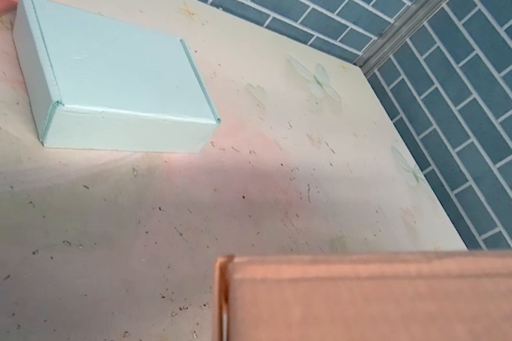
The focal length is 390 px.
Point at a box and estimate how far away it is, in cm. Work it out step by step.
Location: (118, 93)
Opposite edges: (22, 70), (200, 78)
Size in the image = sqrt((200 - 22)^2 + (78 - 70)^2) = 178 px
True size: about 15.3 cm
Distance from the camera = focal length * true size / size in the image = 390 * 15.3 / 178 = 33.5 cm
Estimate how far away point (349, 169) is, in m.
0.57
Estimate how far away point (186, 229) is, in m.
0.34
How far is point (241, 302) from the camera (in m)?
0.07
